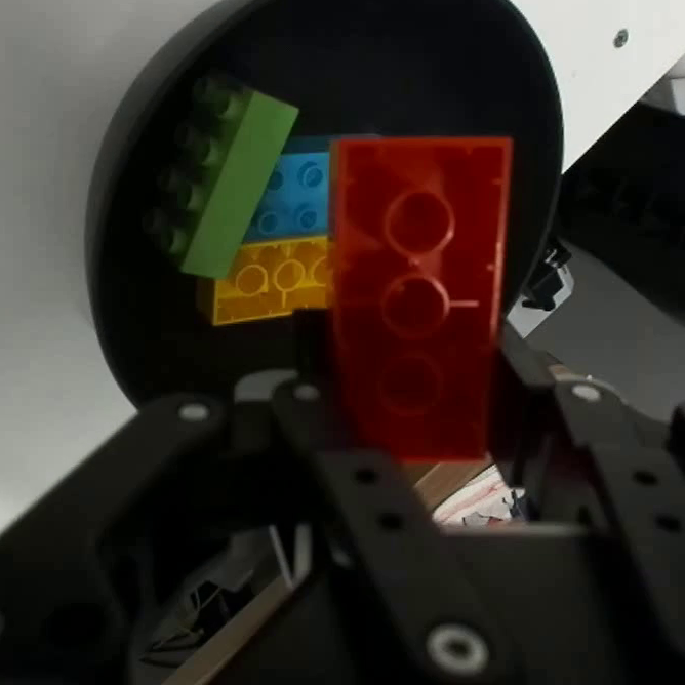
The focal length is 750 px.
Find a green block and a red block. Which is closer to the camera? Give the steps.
Green block: at (234, 132), depth ~ 22.4 cm
Red block: at (420, 189), depth ~ 14.2 cm
Comparison: 14.2 < 22.4
Closer to the camera: red block
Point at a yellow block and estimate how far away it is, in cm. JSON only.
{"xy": [275, 283], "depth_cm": 27.5}
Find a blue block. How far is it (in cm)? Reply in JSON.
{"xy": [293, 204], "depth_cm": 26.2}
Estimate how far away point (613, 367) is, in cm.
134.8
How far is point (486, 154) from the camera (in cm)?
14.2
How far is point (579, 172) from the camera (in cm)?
119.4
